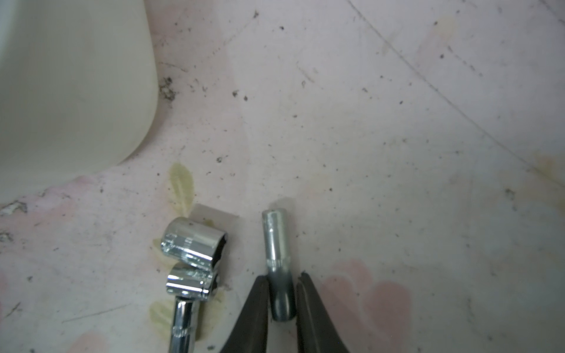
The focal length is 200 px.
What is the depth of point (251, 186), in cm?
10.3
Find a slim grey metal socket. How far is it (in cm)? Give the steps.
Pixel: (277, 241)
Edge pixels: (266, 266), (290, 263)
Span in the image = √((290 − 266)² + (266 − 263)²) = 24 px
Actual span ≈ 1.1 cm
Depth = focal length × actual span / span in the image = 200 × 1.1 / 24 = 9.2 cm
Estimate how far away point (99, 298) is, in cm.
10.6
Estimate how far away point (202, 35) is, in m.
0.111
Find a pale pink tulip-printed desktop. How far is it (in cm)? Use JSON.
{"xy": [397, 122], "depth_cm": 10.0}
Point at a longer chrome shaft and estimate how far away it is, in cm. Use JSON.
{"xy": [183, 326], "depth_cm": 9.2}
